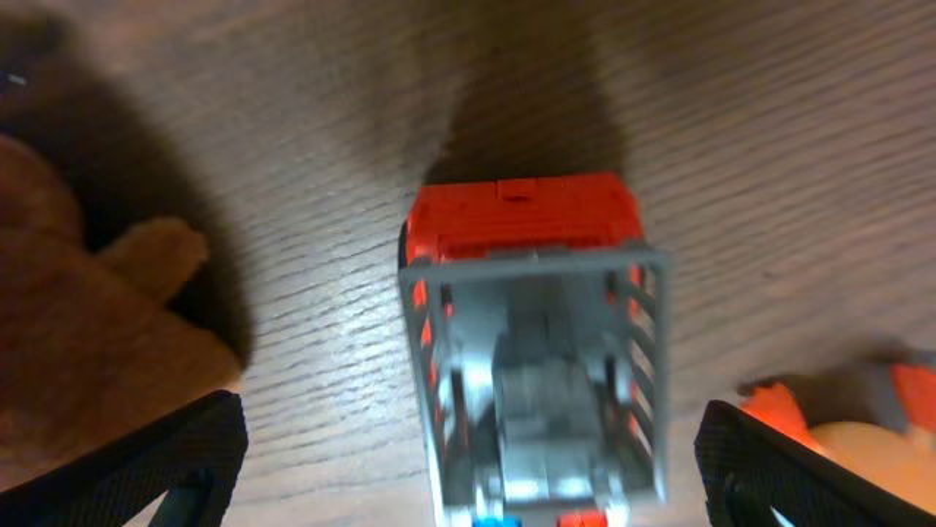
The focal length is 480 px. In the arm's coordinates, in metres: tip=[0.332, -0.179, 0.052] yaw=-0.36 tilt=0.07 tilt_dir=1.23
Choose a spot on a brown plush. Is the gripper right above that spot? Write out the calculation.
Brown plush: at (106, 360)
Where the gripper would land: (462, 432)
Error right in the image ≈ -0.090 m
Error up in the image ≈ 0.000 m
Image right, in the arm's axes = (cos(yaw), sin(yaw)) = (cos(-0.36), sin(-0.36)) = (0.936, -0.352)
Image up, in the arm's axes = (-sin(yaw), cos(yaw)) = (0.352, 0.936)
Move = error right · image right + error up · image up = -0.090 · (0.936, -0.352) + 0.000 · (0.352, 0.936) = (-0.084, 0.032) m
Target = tip + move = (0.332, -0.179) + (-0.084, 0.032) = (0.248, -0.147) m
Length of the move = √((-0.084)² + 0.032²) = 0.090 m
Lined up (within 0.02 m)? 0.090 ≥ 0.02, so no
